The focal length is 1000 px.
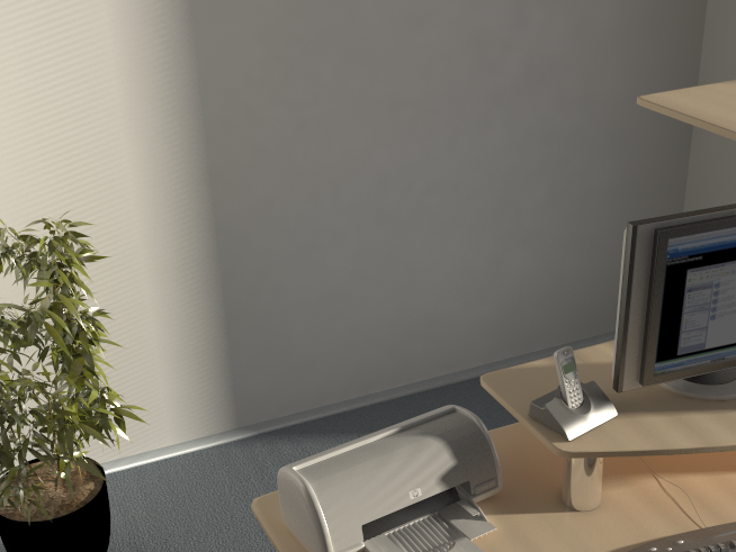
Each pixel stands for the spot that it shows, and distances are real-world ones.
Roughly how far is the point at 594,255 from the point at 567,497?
209 cm

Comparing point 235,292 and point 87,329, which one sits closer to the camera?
point 87,329

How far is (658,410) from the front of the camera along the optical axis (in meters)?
2.09

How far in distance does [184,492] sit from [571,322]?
1.72m

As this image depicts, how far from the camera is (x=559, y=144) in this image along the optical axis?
3.74 metres

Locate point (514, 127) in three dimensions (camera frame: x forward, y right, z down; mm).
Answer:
(3628, 528, -534)

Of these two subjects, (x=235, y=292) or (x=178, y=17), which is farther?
(x=235, y=292)

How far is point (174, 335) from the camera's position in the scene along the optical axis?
3.39 m

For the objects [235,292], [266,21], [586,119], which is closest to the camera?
[266,21]

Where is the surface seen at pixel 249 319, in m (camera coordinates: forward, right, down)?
(3.49, -0.42, 0.15)

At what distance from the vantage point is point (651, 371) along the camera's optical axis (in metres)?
2.06

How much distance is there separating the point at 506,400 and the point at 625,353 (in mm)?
272

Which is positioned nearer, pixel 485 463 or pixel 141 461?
pixel 485 463

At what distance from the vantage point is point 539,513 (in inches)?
80.4

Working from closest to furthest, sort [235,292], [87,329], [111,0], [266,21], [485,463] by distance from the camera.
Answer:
[485,463]
[87,329]
[111,0]
[266,21]
[235,292]

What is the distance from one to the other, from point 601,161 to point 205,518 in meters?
1.98

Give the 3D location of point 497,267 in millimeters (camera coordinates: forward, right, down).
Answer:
(3837, 497, -34)

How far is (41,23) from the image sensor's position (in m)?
2.85

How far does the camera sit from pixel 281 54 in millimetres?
3174

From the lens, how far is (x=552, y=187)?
380 cm

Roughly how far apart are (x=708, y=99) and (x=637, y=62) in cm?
173

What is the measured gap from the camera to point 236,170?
10.7ft

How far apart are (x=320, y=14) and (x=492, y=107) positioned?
74 cm
